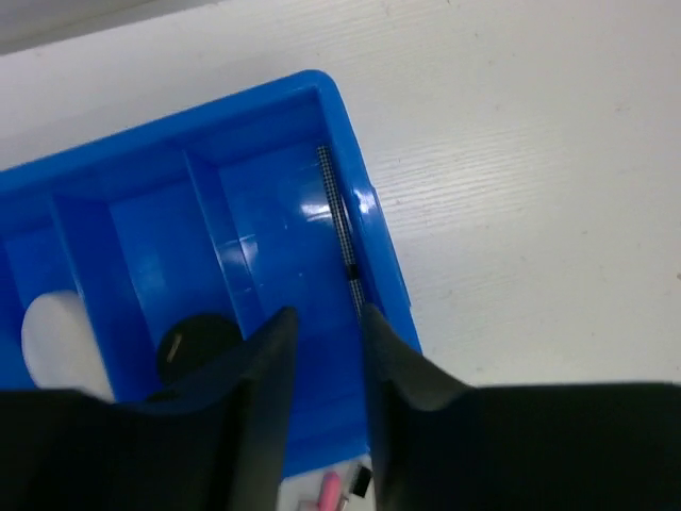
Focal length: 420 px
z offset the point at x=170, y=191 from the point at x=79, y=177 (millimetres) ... 65
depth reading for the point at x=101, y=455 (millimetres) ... 36
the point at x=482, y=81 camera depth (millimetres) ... 291
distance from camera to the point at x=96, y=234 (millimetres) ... 266
